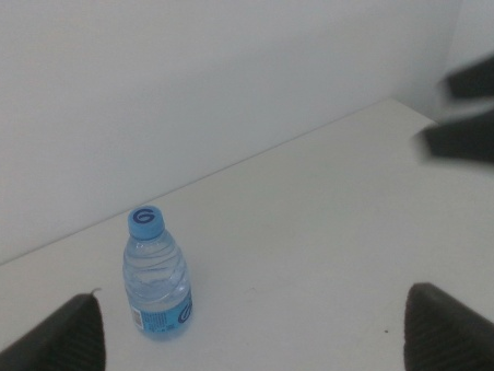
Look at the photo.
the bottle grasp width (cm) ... 6.3
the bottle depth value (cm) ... 46.5
